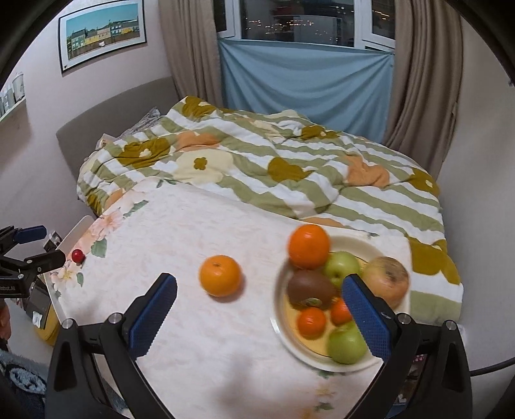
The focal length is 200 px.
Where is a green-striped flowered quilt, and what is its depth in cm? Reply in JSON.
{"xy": [289, 180], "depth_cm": 66.0}
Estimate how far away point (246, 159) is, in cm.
79.7
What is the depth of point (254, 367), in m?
0.194
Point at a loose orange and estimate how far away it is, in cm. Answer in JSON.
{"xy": [220, 276], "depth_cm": 23.9}
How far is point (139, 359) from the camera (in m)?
0.188
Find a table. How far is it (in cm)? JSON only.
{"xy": [193, 338], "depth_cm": 22.0}
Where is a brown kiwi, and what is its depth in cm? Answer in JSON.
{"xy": [309, 289], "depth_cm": 21.3}
